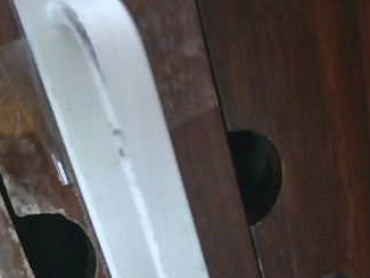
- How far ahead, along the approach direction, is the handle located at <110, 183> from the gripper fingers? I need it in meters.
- About 0.011m, forward only.
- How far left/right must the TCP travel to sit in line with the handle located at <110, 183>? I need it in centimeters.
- That's 1.4cm to the left.
